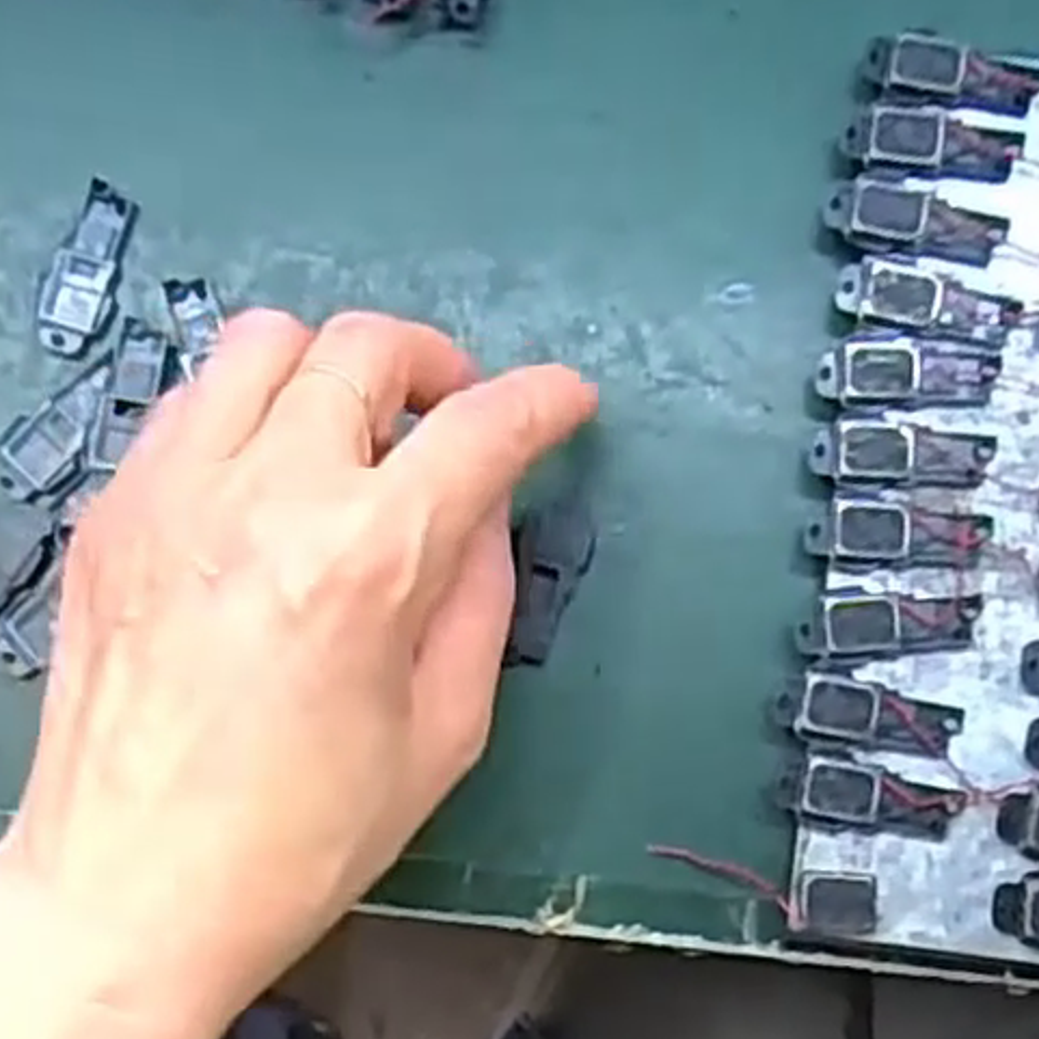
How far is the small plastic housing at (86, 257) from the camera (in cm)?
32.6
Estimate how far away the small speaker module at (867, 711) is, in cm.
31.2
